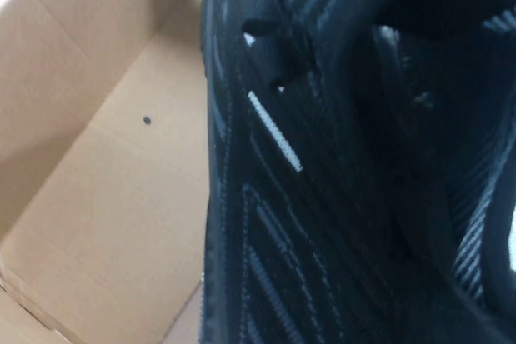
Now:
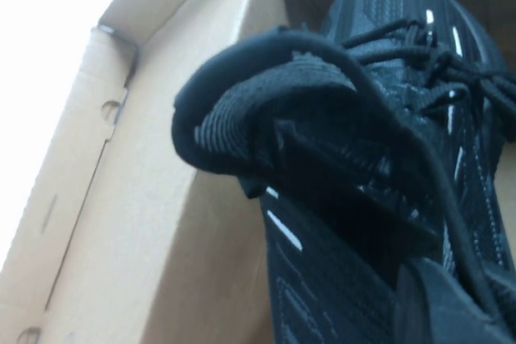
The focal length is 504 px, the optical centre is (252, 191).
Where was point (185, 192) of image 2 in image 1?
[0, 6]
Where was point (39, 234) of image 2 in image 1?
out of view
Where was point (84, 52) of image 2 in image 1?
out of view
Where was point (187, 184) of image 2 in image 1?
[5, 1]
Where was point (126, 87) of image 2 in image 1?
out of view
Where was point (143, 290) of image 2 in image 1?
out of view
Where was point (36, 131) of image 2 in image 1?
out of view
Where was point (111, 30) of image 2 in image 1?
out of view
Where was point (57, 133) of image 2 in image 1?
out of view
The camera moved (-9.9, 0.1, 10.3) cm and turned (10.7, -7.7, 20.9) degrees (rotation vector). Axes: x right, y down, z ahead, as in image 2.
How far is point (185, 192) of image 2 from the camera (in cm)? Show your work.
Match in image 1: (0, 6)
Lens distortion: small
Without the rotation = (0, 6) rotated by (-10.7, 7.7, -20.9) degrees = (57, 192)
Parallax in x = 57 - 185 = -128 px
Pixels from centre = 57 - 252 = -195 px
Depth = (focal length × move right - pixels from centre × move ahead) / parallax = (504 × (-9.9) - (-195) × 10.3) / (-128) = (-4989.6 - (-2008.5)) / (-128) = -2981.1 / (-128) = 23.3 cm
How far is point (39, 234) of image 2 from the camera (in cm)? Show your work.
Match in image 1: out of view, so can't triangulate
Estimated depth ≈ 39.0 cm
